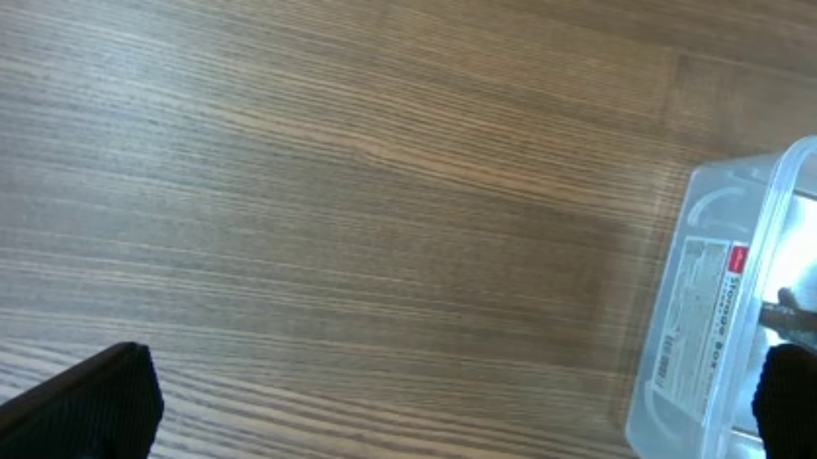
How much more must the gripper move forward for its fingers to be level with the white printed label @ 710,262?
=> 17.5cm.
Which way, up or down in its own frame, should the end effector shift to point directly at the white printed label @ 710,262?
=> Down.
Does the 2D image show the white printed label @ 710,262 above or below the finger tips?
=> Above.
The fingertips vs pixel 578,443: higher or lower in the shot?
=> Higher.
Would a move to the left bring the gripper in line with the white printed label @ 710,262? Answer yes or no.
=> No.
